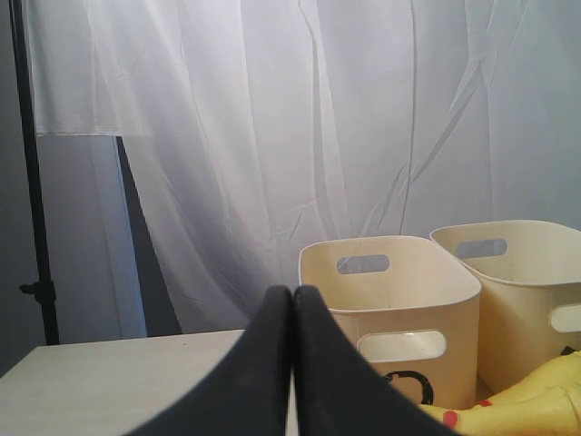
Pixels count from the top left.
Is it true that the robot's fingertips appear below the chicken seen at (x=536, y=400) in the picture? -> no
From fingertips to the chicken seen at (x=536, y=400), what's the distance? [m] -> 0.357 m
